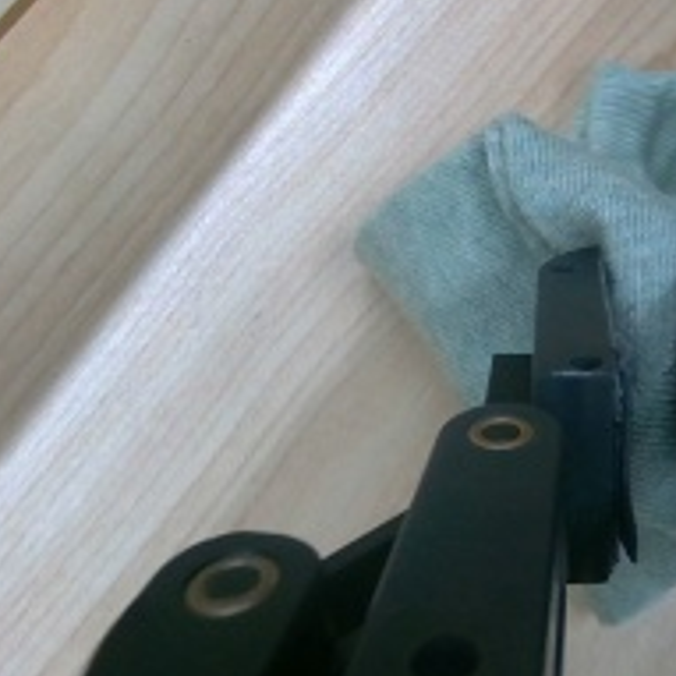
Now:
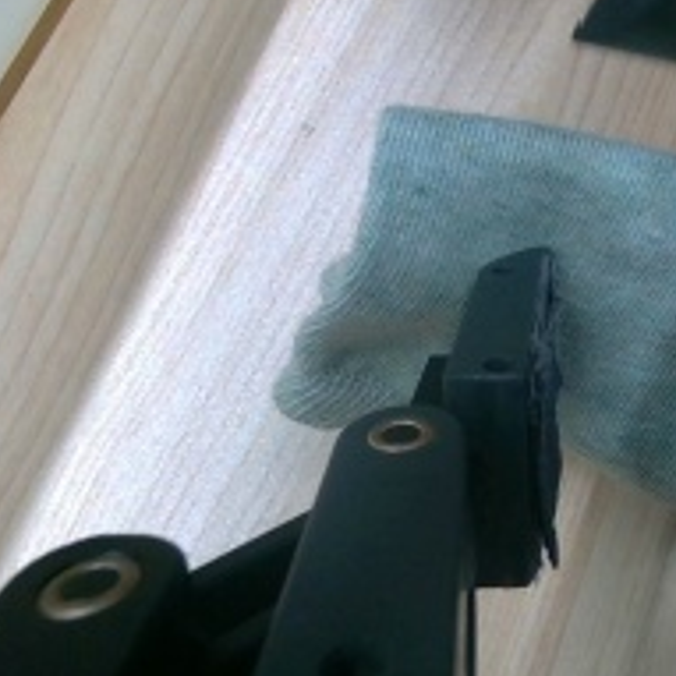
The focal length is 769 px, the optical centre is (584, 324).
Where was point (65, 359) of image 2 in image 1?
[215, 115]
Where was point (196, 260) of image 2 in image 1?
[362, 61]
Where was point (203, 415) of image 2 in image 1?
[342, 212]
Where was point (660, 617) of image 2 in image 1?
out of view
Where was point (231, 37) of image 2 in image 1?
out of view
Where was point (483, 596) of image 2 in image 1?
hidden
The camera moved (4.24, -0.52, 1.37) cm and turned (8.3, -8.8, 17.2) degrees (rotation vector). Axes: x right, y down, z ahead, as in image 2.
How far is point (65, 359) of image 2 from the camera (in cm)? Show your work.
In image 1: (215, 115)
Lens distortion: small
With the camera's turn undone = (215, 115) rotated by (-8.3, 8.8, -17.2) degrees = (330, 330)
Shift in x = 330 − 65 = 265 px
Pixels from centre = 330 − 584 = -254 px
Depth = (focal length × move right − pixels from centre × move ahead) / shift = (769 × 4.24 − (-254) × 1.37) / 265 = (3260.56 − (-347.98)) / 265 = 3608.54 / 265 = 13.6 cm
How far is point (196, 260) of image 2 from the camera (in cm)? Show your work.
In image 1: (362, 61)
Lens distortion: small
With the camera's turn undone = (362, 61) rotated by (-8.3, 8.8, -17.2) degrees = (442, 240)
Shift in x = 442 − 196 = 246 px
Pixels from centre = 442 − 584 = -142 px
Depth = (focal length × move right − pixels from centre × move ahead) / shift = (769 × 4.24 − (-142) × 1.37) / 246 = (3260.56 − (-194.54)) / 246 = 3455.1 / 246 = 14.0 cm
